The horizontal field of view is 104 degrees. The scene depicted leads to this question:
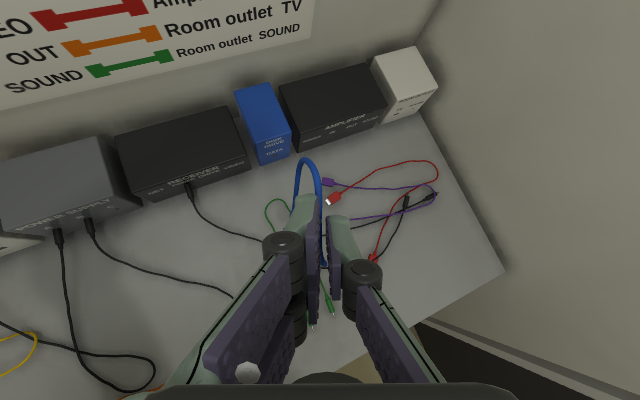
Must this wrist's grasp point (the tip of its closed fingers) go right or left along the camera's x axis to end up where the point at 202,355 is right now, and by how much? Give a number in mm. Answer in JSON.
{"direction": "left", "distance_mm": 26}

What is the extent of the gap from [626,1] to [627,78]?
0.09 metres

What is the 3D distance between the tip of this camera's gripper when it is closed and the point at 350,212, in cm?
46.2

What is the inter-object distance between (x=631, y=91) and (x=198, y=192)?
72.4 cm

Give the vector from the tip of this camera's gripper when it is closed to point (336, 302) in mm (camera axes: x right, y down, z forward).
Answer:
(34, 196, 405)

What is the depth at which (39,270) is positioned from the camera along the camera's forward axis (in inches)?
18.45

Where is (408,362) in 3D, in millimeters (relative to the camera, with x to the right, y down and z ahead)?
(21, 39, 61)

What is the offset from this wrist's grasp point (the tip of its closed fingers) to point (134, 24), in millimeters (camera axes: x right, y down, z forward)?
(-248, -256, 201)

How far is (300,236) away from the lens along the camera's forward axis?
92mm

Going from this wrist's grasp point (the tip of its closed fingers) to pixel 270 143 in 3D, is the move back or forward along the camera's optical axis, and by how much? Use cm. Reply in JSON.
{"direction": "forward", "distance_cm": 35.7}

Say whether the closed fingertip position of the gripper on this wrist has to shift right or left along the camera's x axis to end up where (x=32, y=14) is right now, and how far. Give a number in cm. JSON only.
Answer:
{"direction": "left", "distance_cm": 32.4}

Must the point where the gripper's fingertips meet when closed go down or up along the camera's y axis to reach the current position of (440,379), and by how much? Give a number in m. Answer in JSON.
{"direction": "down", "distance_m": 0.020}

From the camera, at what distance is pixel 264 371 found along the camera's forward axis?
0.07m

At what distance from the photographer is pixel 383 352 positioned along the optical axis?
6.9 cm

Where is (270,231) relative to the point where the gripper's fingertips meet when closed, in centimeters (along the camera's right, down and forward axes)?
(-11.0, 4.6, 41.8)

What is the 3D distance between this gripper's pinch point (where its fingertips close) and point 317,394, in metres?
0.11

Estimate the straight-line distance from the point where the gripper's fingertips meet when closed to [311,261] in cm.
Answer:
3.4

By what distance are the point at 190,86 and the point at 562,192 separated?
2.331ft

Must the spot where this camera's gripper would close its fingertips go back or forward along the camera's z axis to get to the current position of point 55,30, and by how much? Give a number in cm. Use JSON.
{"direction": "forward", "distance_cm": 17.2}

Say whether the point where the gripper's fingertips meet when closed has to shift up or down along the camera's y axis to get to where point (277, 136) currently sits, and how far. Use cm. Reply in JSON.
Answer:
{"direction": "up", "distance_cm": 14.3}
